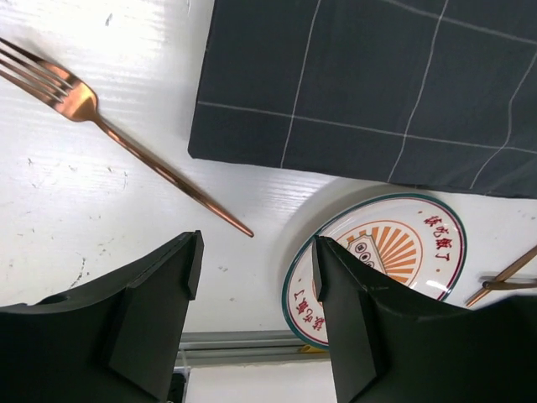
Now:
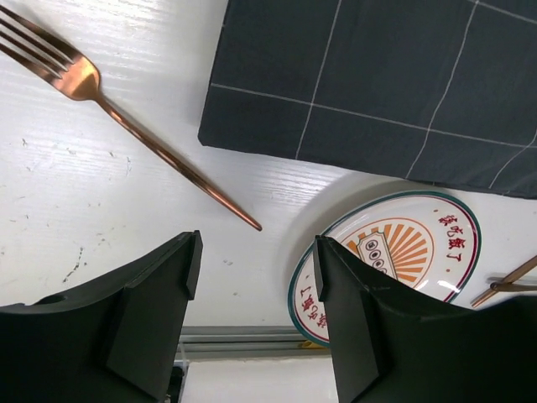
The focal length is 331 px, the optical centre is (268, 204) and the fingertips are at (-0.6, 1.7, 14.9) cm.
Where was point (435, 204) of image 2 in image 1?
[418, 206]
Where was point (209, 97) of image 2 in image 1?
[196, 114]
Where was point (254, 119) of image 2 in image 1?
[240, 132]
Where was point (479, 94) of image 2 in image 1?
[451, 100]
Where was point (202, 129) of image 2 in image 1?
[191, 143]
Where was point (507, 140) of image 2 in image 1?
[481, 142]
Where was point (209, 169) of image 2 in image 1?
[201, 180]
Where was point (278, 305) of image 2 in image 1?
[274, 309]
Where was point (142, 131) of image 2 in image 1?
[137, 148]
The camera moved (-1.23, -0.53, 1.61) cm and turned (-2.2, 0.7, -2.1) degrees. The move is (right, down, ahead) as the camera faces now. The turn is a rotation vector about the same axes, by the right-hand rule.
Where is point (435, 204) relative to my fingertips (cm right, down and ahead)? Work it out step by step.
In image 1: (418, 206)
Lens distortion: small
With the camera's turn undone = (418, 206) rotated by (2.2, -0.7, 2.1) degrees = (413, 199)
Shift in x = 413 - 435 = -22 px
Pixels from centre = 413 - 268 = 145 px
Depth = (focal length * move right - pixels from centre * move ahead) / shift = (331 * (-1.23) - 145 * 1.61) / (-22) = (-407.13 - 233.45) / (-22) = -640.58 / (-22) = 29.1 cm
Right of the camera = (x - centre x) * depth / focal length = (435 - 268) * 29.1 / 331 = 14.7 cm
Down from the camera = (y - centre y) * depth / focal length = (204 - 204) * 29.1 / 331 = 0.0 cm
Offset = (right, down, depth) - fingertips = (14.7, 0.0, 29.1) - (-0.6, 1.7, 14.9) = (15.3, -1.7, 14.2) cm
Between the fingers? no
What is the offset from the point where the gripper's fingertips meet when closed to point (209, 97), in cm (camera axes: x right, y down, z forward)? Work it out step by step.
In image 1: (196, 114)
Lens distortion: small, but the point shifts too little to triangulate reliably
Depth ≈ 20.7 cm
Right of the camera = (x - centre x) * depth / focal length = (209 - 268) * 20.7 / 331 = -3.7 cm
Down from the camera = (y - centre y) * depth / focal length = (97 - 204) * 20.7 / 331 = -6.7 cm
Offset = (right, down, depth) - fingertips = (-3.7, -6.7, 20.7) - (-0.6, 1.7, 14.9) = (-3.1, -8.4, 5.8) cm
Between the fingers? no
